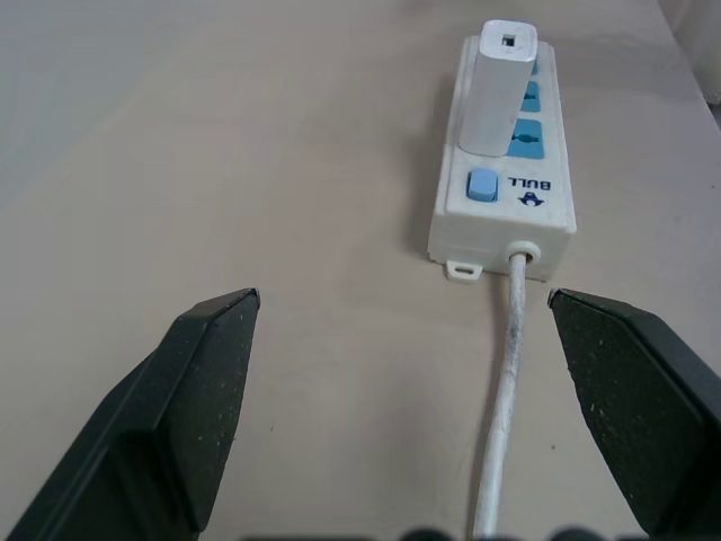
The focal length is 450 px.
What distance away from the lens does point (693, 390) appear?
61mm

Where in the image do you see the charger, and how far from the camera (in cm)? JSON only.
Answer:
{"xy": [498, 89], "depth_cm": 16.4}

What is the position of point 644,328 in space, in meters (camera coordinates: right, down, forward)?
(0.047, 0.009, 0.073)

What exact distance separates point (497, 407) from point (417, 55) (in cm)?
22.7

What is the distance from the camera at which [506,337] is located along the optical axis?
0.162 meters

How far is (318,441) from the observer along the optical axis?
5.32 inches

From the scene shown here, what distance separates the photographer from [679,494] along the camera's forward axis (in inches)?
2.40

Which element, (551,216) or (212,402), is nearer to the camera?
(212,402)

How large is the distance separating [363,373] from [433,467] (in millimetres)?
37

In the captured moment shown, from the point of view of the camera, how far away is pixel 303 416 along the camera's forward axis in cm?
14.0

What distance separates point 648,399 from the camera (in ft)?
0.221

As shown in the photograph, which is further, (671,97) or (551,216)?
(671,97)

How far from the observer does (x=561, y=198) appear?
0.554 ft

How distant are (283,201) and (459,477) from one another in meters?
0.134

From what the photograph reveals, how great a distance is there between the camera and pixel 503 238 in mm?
170

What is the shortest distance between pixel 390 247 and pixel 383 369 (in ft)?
0.182

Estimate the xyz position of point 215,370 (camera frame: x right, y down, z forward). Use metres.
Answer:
(-0.024, 0.016, 0.073)

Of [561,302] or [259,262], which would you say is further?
[259,262]

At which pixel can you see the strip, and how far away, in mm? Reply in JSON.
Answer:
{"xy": [501, 169], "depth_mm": 180}
